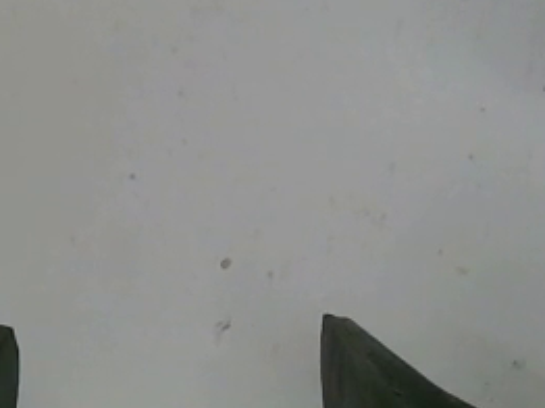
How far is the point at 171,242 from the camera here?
1.197 feet

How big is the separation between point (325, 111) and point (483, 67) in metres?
0.063

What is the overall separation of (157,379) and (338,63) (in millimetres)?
165

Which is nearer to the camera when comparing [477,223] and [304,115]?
[477,223]

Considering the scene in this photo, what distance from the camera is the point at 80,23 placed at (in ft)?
1.333

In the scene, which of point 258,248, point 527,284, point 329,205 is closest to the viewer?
point 527,284

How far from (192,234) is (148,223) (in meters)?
0.029

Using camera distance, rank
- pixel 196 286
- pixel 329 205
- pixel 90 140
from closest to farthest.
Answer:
1. pixel 329 205
2. pixel 196 286
3. pixel 90 140

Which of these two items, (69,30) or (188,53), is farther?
(69,30)

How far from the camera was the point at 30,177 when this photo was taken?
1.429ft

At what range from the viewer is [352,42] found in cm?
30.5

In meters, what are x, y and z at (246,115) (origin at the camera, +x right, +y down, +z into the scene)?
(-0.011, -0.036, 0.337)

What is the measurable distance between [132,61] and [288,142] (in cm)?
10.1

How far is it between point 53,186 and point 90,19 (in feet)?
0.286

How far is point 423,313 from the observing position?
0.286 metres

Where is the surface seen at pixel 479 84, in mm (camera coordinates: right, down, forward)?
(66, -38, 274)

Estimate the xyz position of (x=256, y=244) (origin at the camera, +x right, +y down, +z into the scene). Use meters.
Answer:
(-0.007, 0.017, 0.334)

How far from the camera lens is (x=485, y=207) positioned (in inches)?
10.73

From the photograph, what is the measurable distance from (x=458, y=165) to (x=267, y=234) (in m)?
0.086

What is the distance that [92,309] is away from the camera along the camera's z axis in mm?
401

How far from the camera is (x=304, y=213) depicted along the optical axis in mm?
318

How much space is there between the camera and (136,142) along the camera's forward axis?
0.380 m

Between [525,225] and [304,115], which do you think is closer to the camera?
[525,225]
